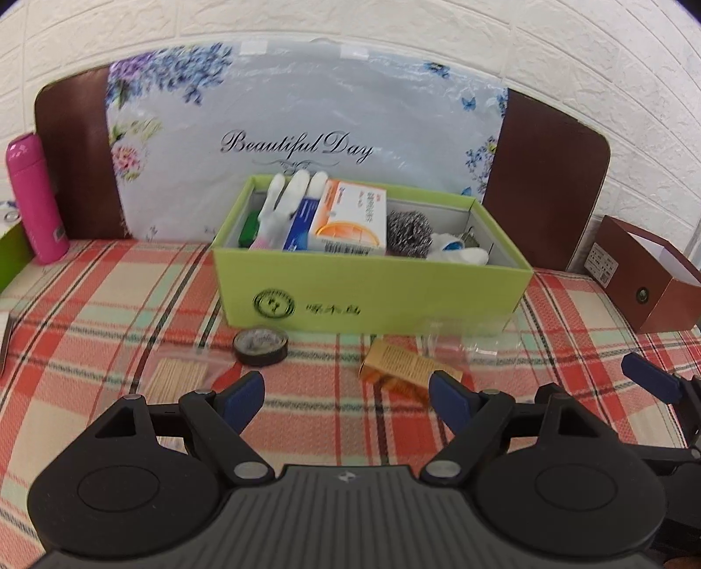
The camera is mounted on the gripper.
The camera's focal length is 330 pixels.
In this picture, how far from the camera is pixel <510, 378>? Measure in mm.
The depth is 284 mm.
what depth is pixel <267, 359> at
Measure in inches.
Pixel <267, 359> sits about 10.1 in away.
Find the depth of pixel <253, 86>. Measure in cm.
It's 28.8 cm away.
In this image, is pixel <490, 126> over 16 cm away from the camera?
Yes.
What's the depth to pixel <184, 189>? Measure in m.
Pixel <184, 189> sits about 0.356 m away.
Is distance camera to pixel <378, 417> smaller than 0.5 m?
Yes.
